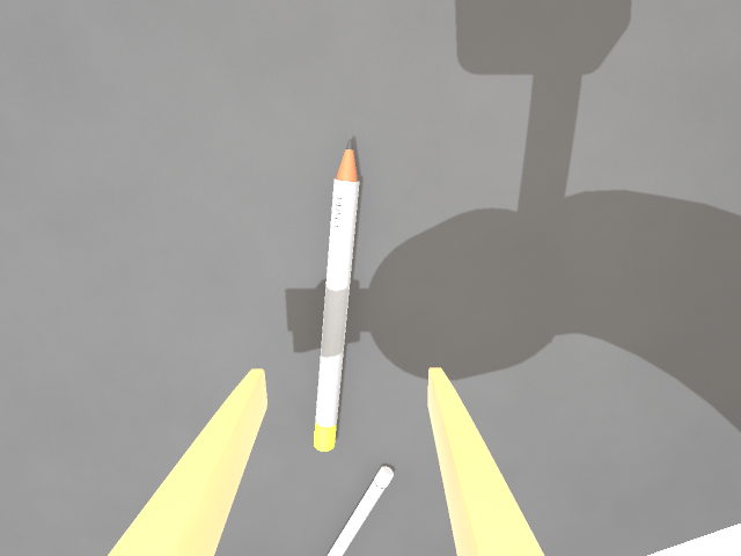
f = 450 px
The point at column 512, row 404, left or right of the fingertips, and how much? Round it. Should be 8 cm to the right.
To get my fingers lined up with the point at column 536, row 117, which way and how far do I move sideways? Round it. Should be 7 cm to the right.
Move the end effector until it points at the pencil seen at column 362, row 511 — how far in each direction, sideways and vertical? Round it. Just 1 cm to the right and 9 cm down.
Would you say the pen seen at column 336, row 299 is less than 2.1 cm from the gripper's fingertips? Nope.
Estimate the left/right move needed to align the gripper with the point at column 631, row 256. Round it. My estimate is 12 cm to the right.
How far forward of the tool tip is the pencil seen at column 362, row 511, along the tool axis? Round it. 3 cm or so.
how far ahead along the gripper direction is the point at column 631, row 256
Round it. 3 cm more.
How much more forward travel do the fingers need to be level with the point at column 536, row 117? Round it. About 4 cm, forward only.
